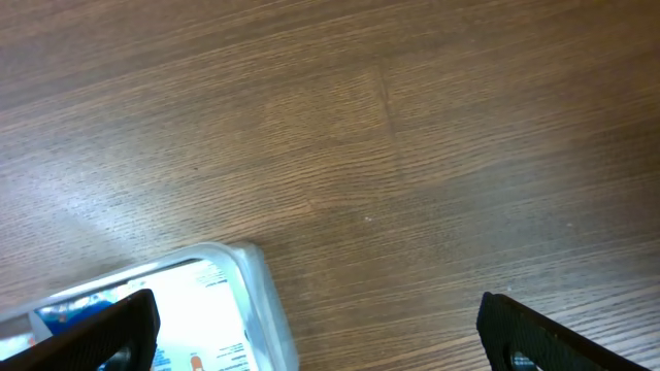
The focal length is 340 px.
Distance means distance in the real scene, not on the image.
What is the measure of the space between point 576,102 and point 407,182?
0.148 meters

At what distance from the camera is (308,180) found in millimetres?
262

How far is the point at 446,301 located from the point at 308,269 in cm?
10.8

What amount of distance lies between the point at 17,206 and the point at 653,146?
1.657 feet

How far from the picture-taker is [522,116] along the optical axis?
261mm

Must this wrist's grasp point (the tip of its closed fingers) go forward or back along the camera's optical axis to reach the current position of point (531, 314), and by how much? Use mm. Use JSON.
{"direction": "back", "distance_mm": 20}

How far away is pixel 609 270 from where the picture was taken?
0.835 ft

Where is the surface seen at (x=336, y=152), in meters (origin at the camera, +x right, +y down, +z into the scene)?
(0.008, -0.025, 0.263)

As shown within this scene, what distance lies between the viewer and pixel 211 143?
10.43 inches

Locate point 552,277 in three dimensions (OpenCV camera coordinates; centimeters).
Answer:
(17.3, 7.2, 25.5)

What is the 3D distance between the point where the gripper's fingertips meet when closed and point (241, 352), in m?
0.149

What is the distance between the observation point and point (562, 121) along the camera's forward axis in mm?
260

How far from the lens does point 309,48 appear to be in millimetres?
267

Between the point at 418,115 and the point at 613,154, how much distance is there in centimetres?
15.5

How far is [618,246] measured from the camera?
0.837ft

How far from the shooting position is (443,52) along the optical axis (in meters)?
0.264

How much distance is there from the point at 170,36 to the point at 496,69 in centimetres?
26.3

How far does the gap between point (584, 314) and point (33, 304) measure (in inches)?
16.69

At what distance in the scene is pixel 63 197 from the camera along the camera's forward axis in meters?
0.266

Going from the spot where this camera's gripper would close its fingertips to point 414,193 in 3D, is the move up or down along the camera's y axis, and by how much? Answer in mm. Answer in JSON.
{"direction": "up", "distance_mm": 28}

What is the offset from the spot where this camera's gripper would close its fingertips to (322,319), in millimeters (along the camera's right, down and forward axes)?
(-3, 70, 163)

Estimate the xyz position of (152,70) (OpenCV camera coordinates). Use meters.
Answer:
(-0.141, -0.092, 0.269)
